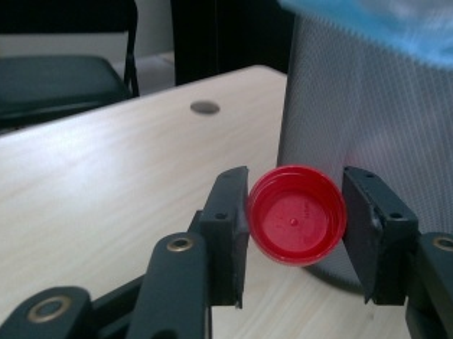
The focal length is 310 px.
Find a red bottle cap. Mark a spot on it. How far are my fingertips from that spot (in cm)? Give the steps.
Where the fingertips would meet: pixel (292, 194), depth ≈ 11.4 cm
Red bottle cap: pixel (295, 214), depth ≈ 9.9 cm
Forward = object depth - fingertip depth = 9.9 - 11.4 = -1.5 cm
Right of the fingertips ≈ 0.0 cm
Down from the fingertips ≈ 0.5 cm
Straight-line distance = sqrt(forward^2 + right^2 + down^2) = sqrt((-1.5)^2 + 0.0^2 + 0.5^2) = 1.6 cm
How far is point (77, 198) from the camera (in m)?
0.32
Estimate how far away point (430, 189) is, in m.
0.20
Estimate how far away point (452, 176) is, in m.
0.20
